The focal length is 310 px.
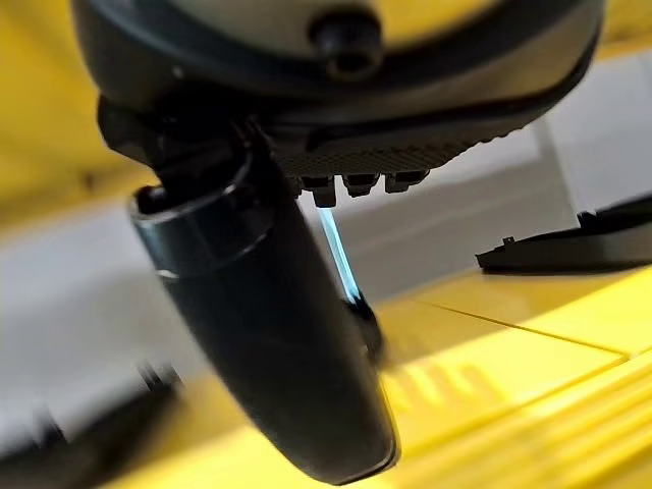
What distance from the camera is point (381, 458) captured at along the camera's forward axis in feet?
0.261

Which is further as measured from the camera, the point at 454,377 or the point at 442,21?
the point at 454,377

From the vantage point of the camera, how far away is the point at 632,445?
0.475 feet

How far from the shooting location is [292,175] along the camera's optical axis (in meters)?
0.073

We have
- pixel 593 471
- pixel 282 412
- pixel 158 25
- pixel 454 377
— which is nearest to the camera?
pixel 158 25

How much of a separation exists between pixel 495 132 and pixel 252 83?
4.7 centimetres

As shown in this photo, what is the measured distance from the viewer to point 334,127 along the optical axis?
0.057m

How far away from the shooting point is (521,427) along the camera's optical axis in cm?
14.7

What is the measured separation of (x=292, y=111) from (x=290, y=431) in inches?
2.59

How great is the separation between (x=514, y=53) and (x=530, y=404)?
165 millimetres

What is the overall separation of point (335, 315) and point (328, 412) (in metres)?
0.022

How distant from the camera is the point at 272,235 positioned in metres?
0.056

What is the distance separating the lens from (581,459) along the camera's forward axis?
0.470ft

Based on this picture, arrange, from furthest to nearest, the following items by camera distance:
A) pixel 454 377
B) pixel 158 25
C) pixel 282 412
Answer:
pixel 454 377
pixel 282 412
pixel 158 25

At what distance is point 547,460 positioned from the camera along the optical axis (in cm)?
14.3

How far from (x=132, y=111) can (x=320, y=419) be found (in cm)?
7.0

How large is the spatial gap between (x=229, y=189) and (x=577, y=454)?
0.644ft

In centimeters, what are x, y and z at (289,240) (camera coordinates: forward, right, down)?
(5.8, -0.6, -0.2)

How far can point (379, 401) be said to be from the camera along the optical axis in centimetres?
7.7

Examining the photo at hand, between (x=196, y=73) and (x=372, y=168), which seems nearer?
(x=196, y=73)

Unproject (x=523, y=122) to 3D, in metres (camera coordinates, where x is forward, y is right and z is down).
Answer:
(0.061, 0.039, -0.025)

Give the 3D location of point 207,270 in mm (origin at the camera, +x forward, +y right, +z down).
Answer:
(53, -20, 3)
